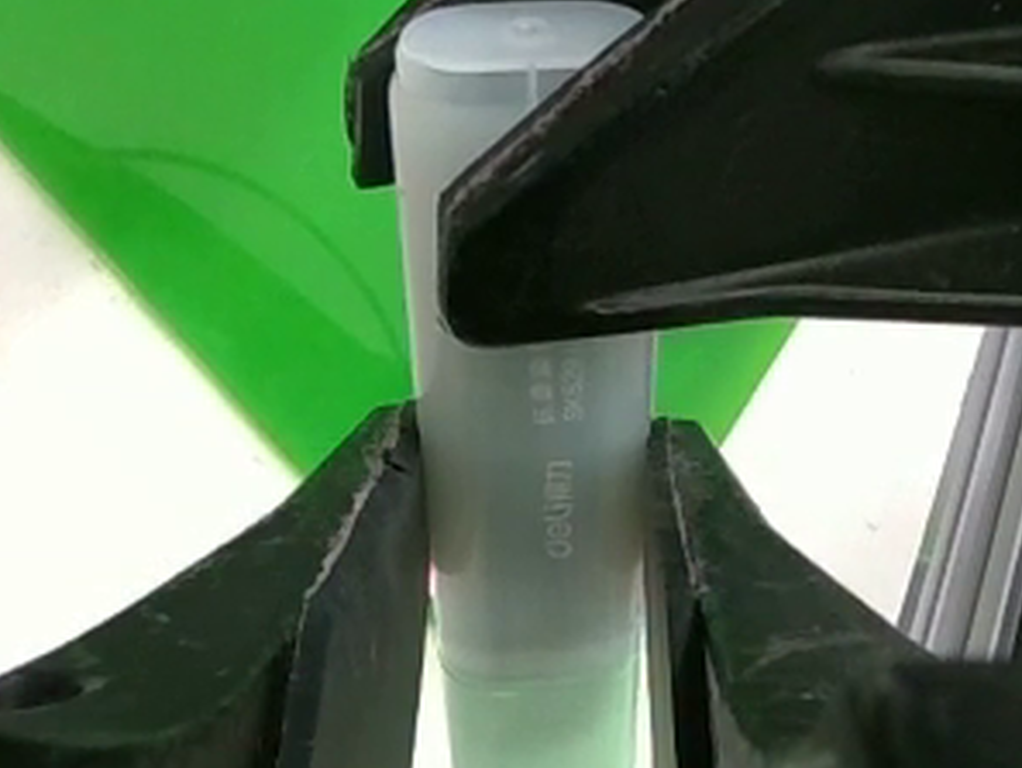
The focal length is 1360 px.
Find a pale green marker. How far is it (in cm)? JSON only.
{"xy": [535, 428], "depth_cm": 13.7}
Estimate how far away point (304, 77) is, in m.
0.302
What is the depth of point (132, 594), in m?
0.251
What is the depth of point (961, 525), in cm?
42.2
